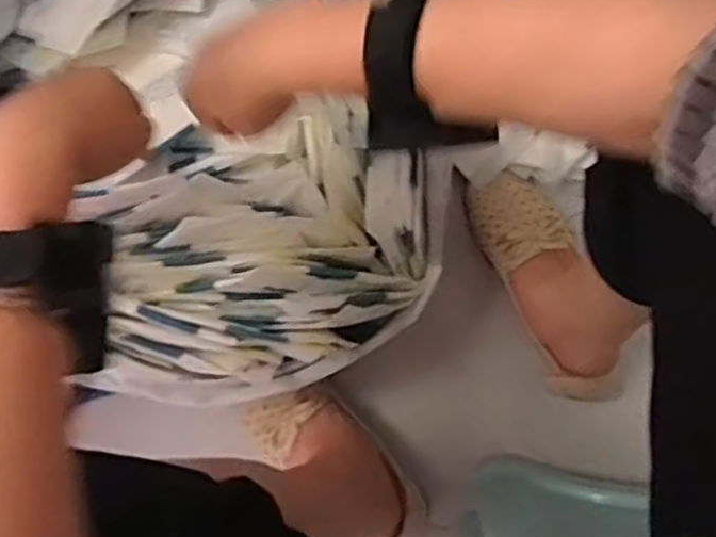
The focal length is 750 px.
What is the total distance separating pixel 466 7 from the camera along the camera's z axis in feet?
1.01

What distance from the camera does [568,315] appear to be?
2.360 feet

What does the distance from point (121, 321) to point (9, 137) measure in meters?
0.30

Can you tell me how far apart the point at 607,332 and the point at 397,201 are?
0.829ft

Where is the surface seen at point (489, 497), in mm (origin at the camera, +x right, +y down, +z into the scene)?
(129, 213, 784)

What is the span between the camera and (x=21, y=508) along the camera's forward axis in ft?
0.93

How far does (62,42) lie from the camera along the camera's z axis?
59.5 cm

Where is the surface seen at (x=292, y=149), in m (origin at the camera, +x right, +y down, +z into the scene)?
(-0.055, -0.104, 0.632)

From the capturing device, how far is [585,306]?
2.333 feet

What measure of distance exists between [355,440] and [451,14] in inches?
18.74

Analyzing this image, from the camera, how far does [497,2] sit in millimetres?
301

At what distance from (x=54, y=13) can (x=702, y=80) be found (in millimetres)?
546

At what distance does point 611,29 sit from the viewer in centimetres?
28.1

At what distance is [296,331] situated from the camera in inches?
23.86

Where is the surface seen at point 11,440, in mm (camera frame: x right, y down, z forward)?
(-122, 57, 286)

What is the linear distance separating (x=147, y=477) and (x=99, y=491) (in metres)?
0.03

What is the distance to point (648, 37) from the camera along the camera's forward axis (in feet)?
0.91

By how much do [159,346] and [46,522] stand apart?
329 mm
